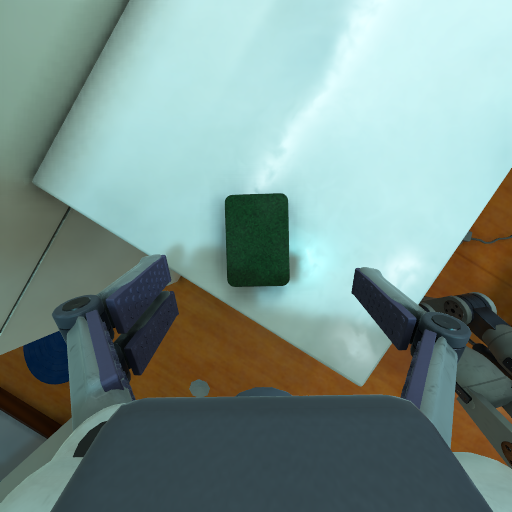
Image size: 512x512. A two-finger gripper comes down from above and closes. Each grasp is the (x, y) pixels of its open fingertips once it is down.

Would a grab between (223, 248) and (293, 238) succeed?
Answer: Yes

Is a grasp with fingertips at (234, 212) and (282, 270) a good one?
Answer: No

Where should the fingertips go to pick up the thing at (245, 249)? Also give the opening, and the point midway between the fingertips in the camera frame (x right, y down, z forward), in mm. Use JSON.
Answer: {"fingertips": [[220, 241], [296, 240]], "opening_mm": 86, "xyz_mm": [3, -17, 234]}

